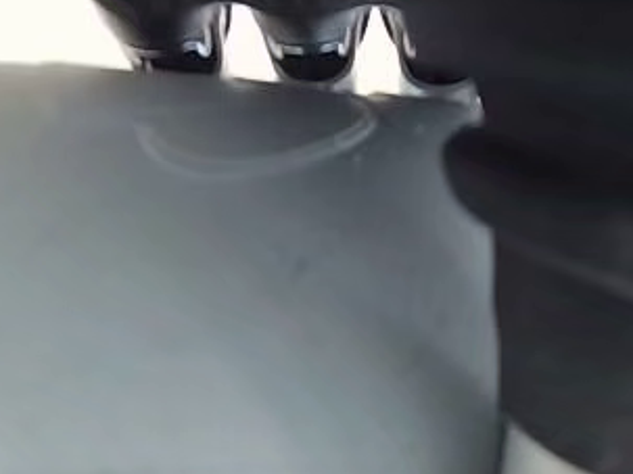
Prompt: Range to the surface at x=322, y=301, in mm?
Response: 84 mm

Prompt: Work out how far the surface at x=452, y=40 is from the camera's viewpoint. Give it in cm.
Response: 5.5 cm

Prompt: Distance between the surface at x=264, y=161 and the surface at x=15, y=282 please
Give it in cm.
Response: 3.5 cm

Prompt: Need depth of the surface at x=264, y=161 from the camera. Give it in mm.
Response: 93 mm

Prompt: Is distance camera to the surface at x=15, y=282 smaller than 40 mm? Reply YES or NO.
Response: NO

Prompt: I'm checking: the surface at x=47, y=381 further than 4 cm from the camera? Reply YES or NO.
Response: YES

